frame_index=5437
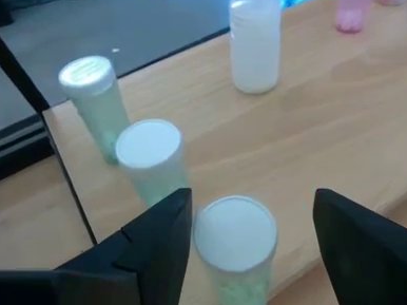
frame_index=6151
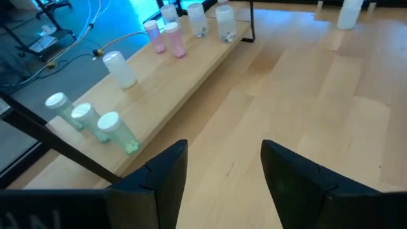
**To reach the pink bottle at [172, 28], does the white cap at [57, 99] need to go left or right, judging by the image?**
right

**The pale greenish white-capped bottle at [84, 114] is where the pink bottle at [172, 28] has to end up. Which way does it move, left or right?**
left

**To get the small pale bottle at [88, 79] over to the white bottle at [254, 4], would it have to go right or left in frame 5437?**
right

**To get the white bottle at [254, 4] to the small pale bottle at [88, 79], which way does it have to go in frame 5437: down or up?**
down

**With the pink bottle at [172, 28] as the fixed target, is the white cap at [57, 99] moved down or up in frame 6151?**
up

